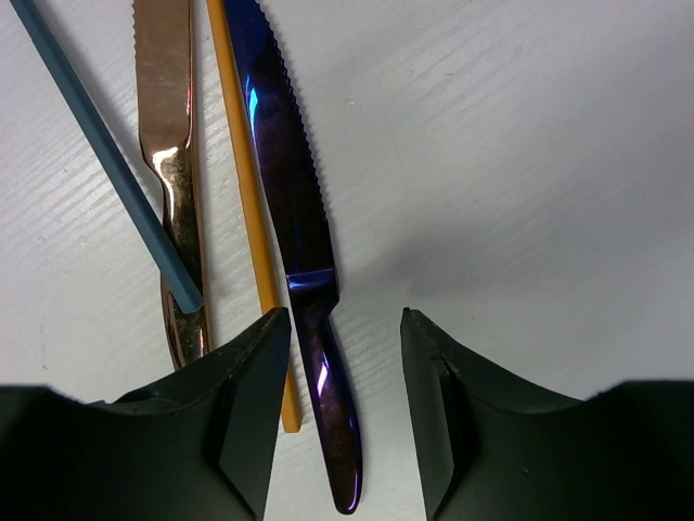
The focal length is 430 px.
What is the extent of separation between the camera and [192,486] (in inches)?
2.53

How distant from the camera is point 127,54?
14.1cm

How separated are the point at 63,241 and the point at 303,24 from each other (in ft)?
0.393

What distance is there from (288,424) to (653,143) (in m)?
0.166

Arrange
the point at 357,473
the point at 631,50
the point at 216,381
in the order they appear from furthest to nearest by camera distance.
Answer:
the point at 357,473
the point at 631,50
the point at 216,381

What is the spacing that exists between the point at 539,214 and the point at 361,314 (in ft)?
0.236

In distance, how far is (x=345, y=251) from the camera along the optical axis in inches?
6.09

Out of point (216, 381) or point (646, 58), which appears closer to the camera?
point (216, 381)

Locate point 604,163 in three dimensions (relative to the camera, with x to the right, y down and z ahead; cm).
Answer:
(8.6, -3.1, 13.9)

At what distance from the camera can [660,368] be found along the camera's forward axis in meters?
0.158

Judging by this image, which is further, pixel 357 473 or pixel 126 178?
pixel 357 473

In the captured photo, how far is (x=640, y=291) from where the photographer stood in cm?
15.0

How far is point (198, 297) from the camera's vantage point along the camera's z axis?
153 millimetres

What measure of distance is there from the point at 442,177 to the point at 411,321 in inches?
1.99

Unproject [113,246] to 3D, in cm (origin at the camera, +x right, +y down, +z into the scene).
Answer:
(-8.7, -0.5, 16.1)

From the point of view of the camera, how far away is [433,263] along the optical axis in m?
0.153

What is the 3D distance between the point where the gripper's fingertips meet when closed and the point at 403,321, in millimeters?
22

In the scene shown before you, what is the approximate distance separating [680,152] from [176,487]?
0.546 ft

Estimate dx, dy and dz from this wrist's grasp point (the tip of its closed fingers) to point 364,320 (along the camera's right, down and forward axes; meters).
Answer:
(0.008, 0.003, 0.013)

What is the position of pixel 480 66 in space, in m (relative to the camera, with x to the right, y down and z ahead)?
(0.043, -0.060, 0.133)

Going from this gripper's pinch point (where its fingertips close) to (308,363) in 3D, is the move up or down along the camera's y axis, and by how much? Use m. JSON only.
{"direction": "down", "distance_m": 0.020}

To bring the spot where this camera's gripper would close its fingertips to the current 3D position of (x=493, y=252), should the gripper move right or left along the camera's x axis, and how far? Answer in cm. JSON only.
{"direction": "right", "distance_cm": 5.3}

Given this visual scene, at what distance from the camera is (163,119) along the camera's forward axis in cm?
14.3

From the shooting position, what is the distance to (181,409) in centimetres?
6.1

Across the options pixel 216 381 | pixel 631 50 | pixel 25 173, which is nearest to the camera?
pixel 216 381

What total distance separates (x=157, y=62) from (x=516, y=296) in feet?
0.483

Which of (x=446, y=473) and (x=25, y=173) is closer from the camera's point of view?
(x=446, y=473)
